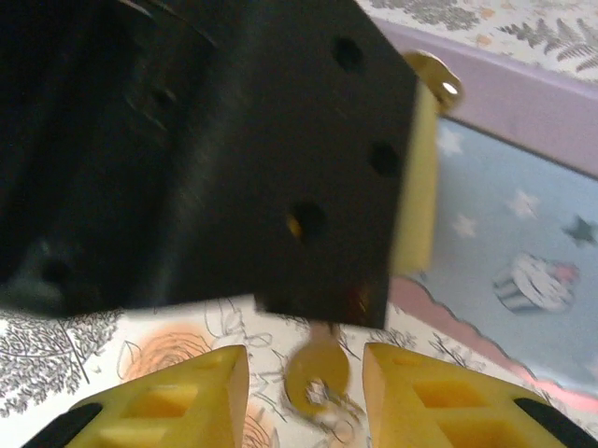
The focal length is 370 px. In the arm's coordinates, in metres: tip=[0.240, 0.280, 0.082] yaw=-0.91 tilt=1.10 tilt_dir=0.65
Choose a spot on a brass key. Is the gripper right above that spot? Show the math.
Brass key: pixel (316, 371)
Where the gripper would land: (306, 362)
Error right in the picture ≈ 0.005 m
Error up in the picture ≈ 0.016 m (as if seen from straight overhead; perspective puts the point's pixel below the landing spot)
Picture right, in the arm's axes = (cos(yaw), sin(yaw)) = (cos(-0.91), sin(-0.91)) = (0.614, -0.790)
Picture up, in the arm's axes = (-sin(yaw), cos(yaw)) = (0.790, 0.614)
Move = error right × picture right + error up × picture up = 0.005 × (0.614, -0.790) + 0.016 × (0.790, 0.614) = (0.016, 0.006) m
Target = tip + move = (0.240, 0.280) + (0.016, 0.006) = (0.256, 0.286) m
Length of the move = √(0.016² + 0.006²) = 0.017 m
Lined up (within 0.02 m)? 0.017 < 0.02, so yes
